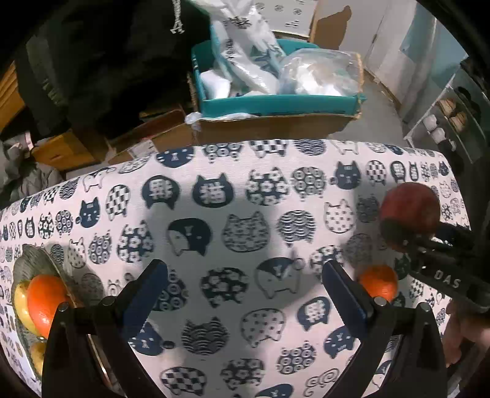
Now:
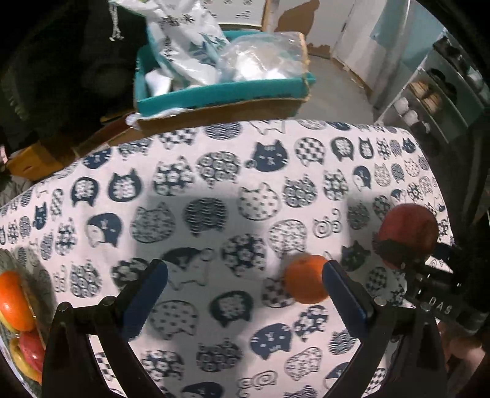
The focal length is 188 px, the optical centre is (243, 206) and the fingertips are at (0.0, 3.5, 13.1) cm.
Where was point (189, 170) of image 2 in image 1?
[283, 181]
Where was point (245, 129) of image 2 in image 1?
[328, 147]
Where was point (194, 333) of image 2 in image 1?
[279, 338]
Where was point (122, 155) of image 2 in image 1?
[208, 157]
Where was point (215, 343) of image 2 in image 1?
[296, 346]
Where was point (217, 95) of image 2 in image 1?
[281, 105]
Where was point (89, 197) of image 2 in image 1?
[167, 199]
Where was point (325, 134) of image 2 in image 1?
[386, 157]
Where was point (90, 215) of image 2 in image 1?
[171, 219]
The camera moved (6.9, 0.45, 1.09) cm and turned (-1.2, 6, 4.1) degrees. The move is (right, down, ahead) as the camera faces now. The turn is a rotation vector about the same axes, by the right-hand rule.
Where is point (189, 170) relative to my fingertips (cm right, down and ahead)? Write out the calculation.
Match in image 1: (283, 181)
Lens distortion: small
Without the rotation = (283, 181) rotated by (1.2, -6, -4.1) degrees = (261, 175)
Parallax in x = 261 − 189 = 72 px
Pixels from centre = 261 − 243 = 18 px
Depth = (focal length × move right − pixels from centre × move ahead) ÷ parallax = (188 × 6.9 − 18 × 1.09) ÷ 72 = (1297.2 − 19.62) ÷ 72 = 1277.58 ÷ 72 = 17.7 cm
Right of the camera ≈ -5.4 cm
Down from the camera ≈ -3.6 cm
Offset = (right, down, depth) − fingertips = (-5.4, -3.6, 17.7) − (0.0, 3.5, 13.1) = (-5.4, -7.1, 4.6) cm
Would closing now pinch that exact spot? no
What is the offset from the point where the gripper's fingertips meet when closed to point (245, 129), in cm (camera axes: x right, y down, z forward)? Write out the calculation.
Match in image 1: (328, 147)
Lens distortion: too large to triangulate
Estimated depth ≈ 18.8 cm
Right of the camera ≈ 0.2 cm
Down from the camera ≈ -8.3 cm
Offset = (right, down, depth) − fingertips = (0.2, -8.3, 18.8) − (0.0, 3.5, 13.1) = (0.2, -11.8, 5.7) cm
Would closing now pinch that exact spot? no
